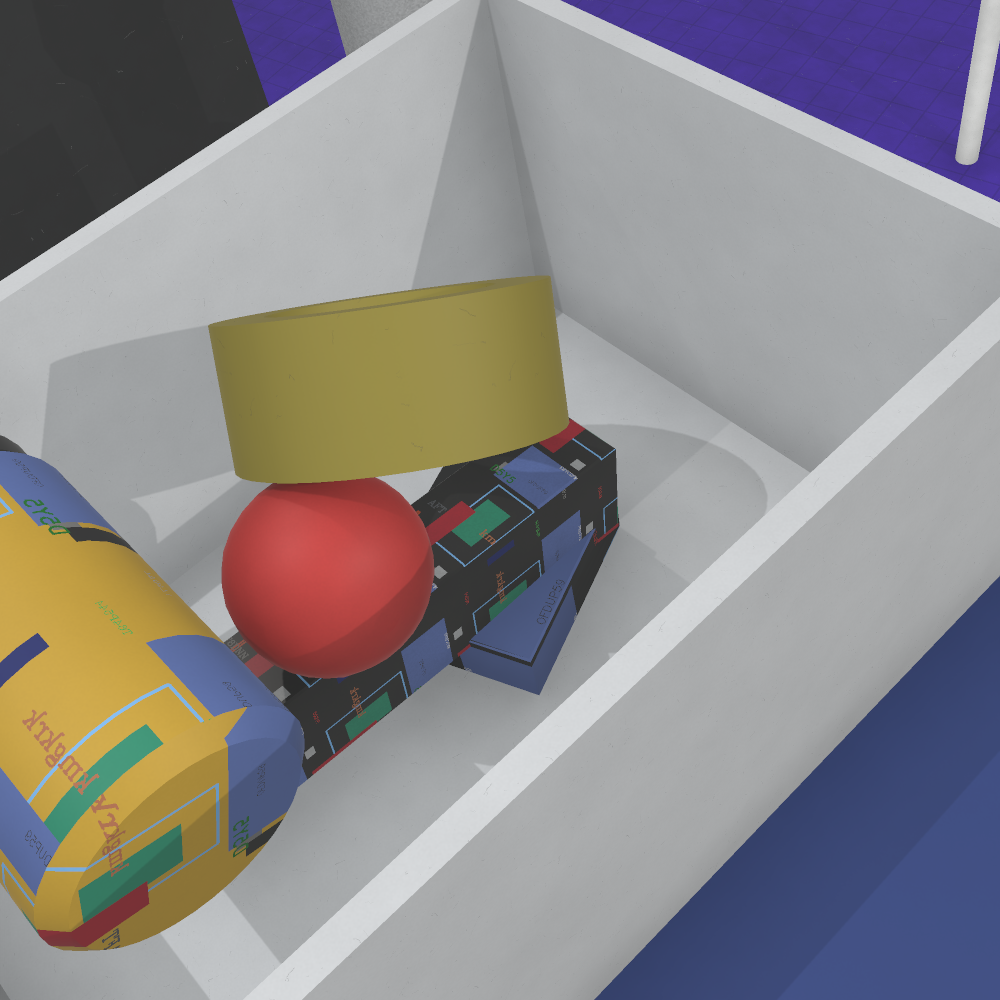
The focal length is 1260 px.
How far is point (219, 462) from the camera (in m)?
0.527
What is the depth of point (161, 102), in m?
0.818
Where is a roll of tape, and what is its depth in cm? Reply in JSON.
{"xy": [391, 381], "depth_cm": 36.2}
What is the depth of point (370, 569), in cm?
37.6
